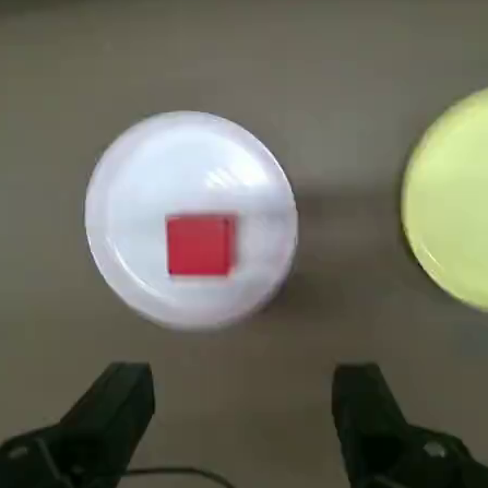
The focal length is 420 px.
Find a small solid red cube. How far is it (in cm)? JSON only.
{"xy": [200, 239], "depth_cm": 33.1}
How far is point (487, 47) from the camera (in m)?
0.34
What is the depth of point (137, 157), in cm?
36.4
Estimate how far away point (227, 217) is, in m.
0.34
